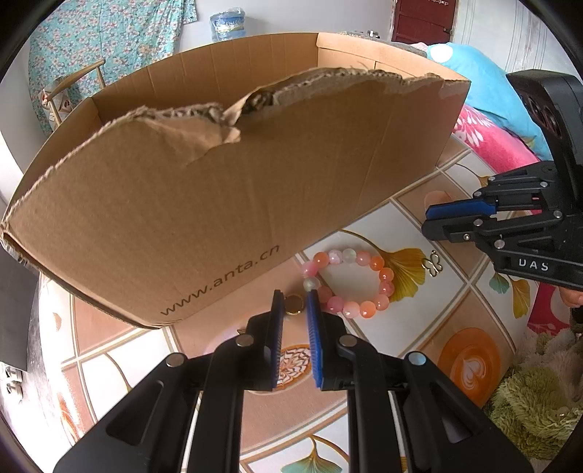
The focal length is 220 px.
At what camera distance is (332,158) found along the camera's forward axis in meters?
0.091

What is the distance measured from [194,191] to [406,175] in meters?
0.163

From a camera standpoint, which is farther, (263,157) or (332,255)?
(332,255)

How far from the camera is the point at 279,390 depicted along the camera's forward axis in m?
0.101

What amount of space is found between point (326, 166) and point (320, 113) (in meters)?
0.029

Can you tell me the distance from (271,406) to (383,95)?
0.520 feet

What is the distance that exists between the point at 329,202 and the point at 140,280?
100 millimetres

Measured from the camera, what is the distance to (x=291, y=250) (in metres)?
0.138

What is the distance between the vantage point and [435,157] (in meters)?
0.177

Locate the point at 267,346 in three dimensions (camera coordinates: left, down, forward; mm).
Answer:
(9, 38, 77)

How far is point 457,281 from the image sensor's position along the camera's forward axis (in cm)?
13.2

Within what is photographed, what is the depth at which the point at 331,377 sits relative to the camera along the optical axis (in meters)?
0.066

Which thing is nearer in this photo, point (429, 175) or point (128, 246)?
point (128, 246)

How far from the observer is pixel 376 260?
13.6 cm

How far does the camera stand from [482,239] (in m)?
0.095

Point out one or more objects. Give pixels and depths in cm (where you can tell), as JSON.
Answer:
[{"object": "green fluffy fabric", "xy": [528, 400]}, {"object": "gold butterfly charm", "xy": [433, 265], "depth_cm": 14.0}, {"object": "large open cardboard box", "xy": [237, 203], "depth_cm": 7.9}, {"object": "small gold ring", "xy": [294, 305]}]

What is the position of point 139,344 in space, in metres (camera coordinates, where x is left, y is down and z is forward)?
(0.099, 0.064, 0.110)
